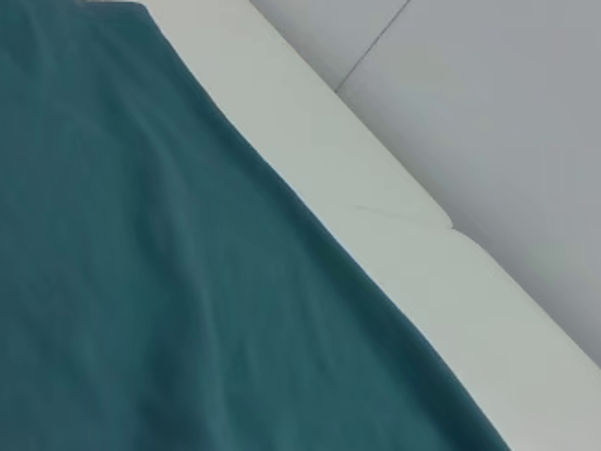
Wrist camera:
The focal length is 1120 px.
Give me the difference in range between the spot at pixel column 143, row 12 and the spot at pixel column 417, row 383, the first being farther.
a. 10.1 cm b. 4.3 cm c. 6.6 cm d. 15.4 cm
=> d
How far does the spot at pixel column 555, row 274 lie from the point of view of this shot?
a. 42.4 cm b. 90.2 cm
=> b
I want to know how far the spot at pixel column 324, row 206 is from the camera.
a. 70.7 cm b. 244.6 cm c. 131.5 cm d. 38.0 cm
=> a
